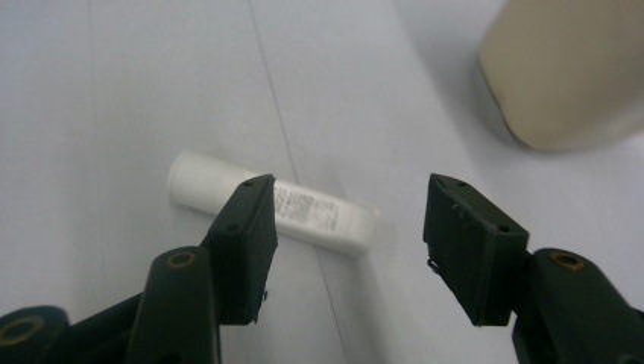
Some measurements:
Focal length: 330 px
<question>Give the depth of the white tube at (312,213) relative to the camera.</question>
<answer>13.6cm</answer>
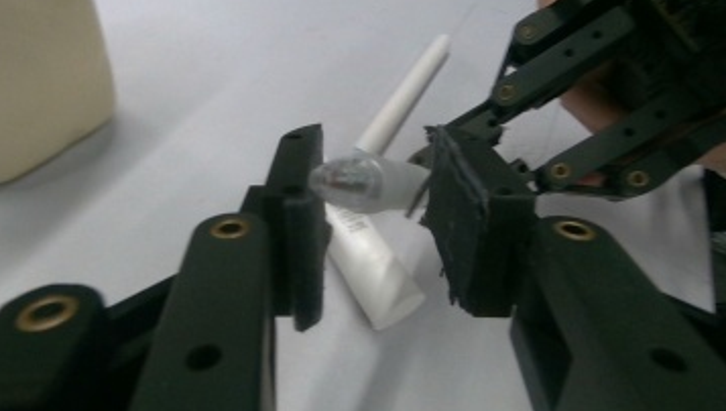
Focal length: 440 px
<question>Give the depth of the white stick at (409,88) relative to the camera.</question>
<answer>27.8cm</answer>
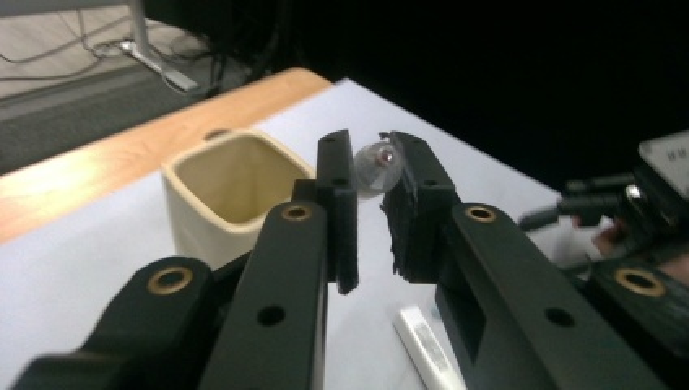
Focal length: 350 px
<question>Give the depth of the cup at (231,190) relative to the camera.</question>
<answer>28.0cm</answer>
